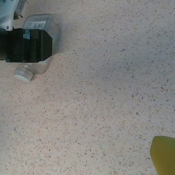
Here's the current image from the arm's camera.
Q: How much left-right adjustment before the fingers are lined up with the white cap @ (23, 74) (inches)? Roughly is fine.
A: 4 inches to the left
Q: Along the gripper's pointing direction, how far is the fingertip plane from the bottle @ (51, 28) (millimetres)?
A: around 319 millimetres
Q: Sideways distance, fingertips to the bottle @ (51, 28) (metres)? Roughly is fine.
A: 0.03 metres to the left
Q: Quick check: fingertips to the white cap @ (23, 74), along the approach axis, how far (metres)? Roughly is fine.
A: around 0.27 metres
